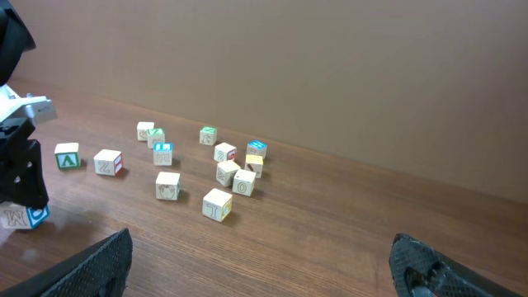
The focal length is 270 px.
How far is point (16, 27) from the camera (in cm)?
22.5
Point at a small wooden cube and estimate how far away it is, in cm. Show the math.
Location: (215, 209)
Edge pixels: (203, 199), (230, 210)
Apparent size = √((230 − 203)² + (210 − 199)²) = 29 px
Real size ≈ 4.1 cm
Distance from the camera = focal length × real size / apparent size = 270 × 4.1 / 29 = 38.2 cm
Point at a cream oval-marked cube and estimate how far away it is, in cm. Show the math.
Location: (244, 176)
Edge pixels: (241, 194), (246, 171)
Apparent size = √((246 − 241)² + (194 − 171)²) = 24 px
Real size ≈ 3.8 cm
Distance from the camera = focal length × real size / apparent size = 270 × 3.8 / 24 = 42.8 cm
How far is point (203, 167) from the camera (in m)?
0.486
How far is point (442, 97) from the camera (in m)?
0.516
